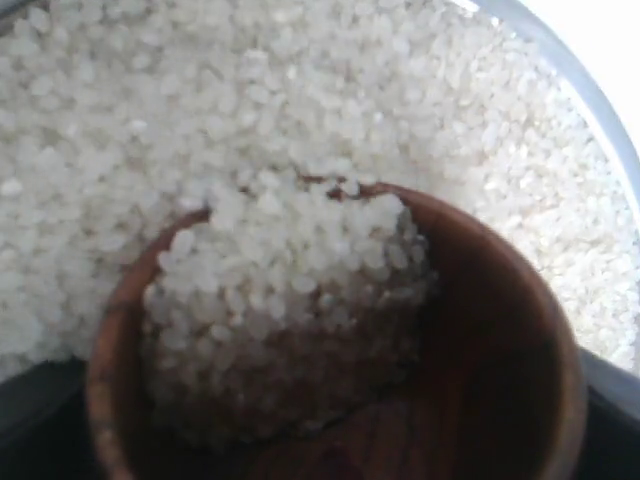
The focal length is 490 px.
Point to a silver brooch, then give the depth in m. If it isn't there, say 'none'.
none

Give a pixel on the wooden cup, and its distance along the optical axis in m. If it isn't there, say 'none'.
[499, 331], 0.088 meters

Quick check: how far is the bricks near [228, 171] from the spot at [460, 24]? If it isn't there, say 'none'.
none

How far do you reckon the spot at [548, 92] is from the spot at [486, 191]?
Approx. 0.031 meters.

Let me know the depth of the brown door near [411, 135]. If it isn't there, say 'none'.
none

